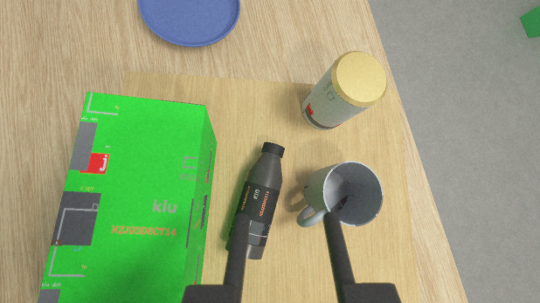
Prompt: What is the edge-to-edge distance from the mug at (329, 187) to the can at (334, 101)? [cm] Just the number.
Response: 5.4

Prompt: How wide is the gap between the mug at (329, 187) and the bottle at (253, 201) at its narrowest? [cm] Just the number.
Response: 2.9

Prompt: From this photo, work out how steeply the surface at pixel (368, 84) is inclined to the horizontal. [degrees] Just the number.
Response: 0

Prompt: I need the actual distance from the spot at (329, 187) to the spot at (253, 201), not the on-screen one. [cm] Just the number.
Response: 12.4

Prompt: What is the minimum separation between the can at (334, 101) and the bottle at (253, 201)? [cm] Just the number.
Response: 5.9

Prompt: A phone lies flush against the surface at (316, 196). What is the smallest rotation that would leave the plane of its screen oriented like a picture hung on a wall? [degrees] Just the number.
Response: 1

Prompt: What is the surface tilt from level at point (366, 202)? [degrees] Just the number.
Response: 89

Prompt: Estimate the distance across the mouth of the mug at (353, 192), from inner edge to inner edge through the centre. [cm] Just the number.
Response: 6.9

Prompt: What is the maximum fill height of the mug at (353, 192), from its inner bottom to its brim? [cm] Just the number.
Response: 8.2

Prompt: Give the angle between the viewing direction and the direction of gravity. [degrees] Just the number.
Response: 12

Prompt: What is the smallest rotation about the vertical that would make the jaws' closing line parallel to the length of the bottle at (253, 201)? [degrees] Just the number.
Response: 72

